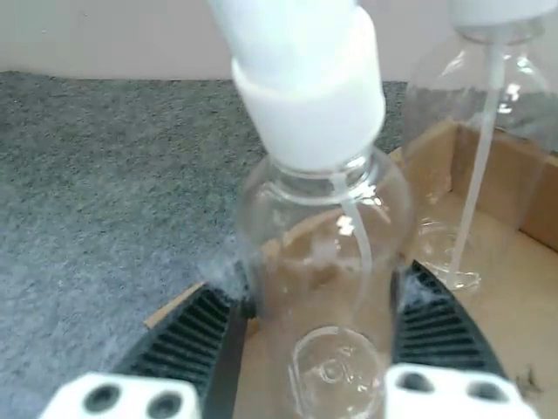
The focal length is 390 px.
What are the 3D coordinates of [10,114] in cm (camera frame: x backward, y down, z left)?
(-33.1, -7.9, 22.5)

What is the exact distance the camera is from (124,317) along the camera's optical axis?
17.9 cm

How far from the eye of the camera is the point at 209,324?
10.1 centimetres

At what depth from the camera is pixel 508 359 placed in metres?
0.139

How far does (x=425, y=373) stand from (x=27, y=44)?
0.411 m

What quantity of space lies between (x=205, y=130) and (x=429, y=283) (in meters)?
0.197

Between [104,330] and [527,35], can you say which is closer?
[527,35]

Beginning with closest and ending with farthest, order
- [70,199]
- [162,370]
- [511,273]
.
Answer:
[162,370]
[511,273]
[70,199]

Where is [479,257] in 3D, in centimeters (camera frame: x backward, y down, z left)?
(-16.7, 2.0, -8.5)

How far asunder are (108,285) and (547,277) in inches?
7.58

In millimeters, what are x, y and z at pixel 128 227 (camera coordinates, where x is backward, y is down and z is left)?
(-217, 10, 83)

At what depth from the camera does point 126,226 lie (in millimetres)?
218

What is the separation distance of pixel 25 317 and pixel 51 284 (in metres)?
0.019

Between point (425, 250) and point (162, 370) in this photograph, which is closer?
point (162, 370)

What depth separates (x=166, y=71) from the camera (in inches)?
12.81

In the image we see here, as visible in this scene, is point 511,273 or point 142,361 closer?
point 142,361

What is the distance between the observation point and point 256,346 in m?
0.156

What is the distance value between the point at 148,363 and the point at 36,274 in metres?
0.154

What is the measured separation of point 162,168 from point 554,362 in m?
0.217

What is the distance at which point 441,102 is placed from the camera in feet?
0.358

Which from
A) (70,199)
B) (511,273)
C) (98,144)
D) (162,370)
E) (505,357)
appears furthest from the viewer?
(98,144)

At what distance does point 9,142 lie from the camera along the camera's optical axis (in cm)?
30.0

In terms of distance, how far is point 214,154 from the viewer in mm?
249
